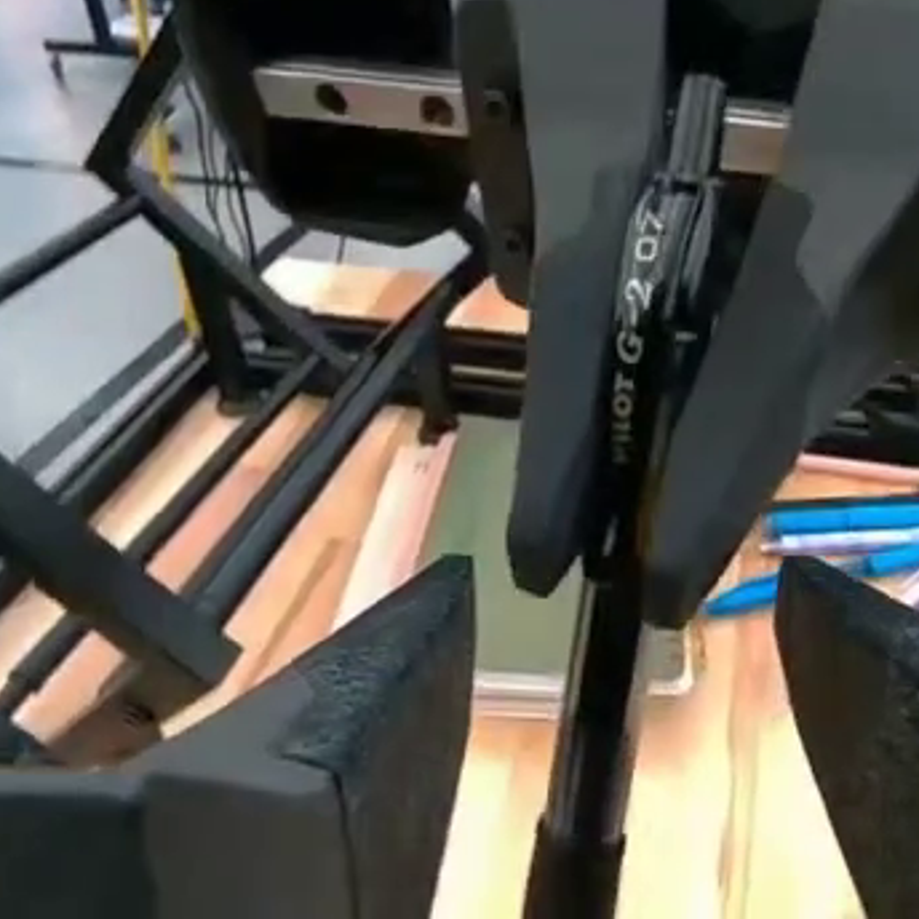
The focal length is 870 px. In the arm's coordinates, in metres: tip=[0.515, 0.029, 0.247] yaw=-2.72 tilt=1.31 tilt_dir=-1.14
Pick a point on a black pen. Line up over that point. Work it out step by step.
Black pen: pixel (613, 466)
Going straight down, the gripper lands at: (634, 597)
Offset right in the picture ~ -0.004 m
Offset up in the picture ~ -0.002 m
Picture right, in the arm's axes = (cos(yaw), sin(yaw)) = (cos(-2.72), sin(-2.72)) = (-0.912, -0.409)
Picture up, in the arm's axes = (-sin(yaw), cos(yaw)) = (0.409, -0.912)
Move = offset right * picture right + offset up * picture up = -0.004 * (-0.912, -0.409) + (-0.002) * (0.409, -0.912) = (0.003, 0.003) m
New position = tip + move = (0.515, 0.029) + (0.003, 0.003) = (0.518, 0.032) m
Distance to move = sqrt(0.003**2 + 0.003**2) = 0.004 m
Already lined up (within 0.02 m)? 0.004 < 0.02, so yes
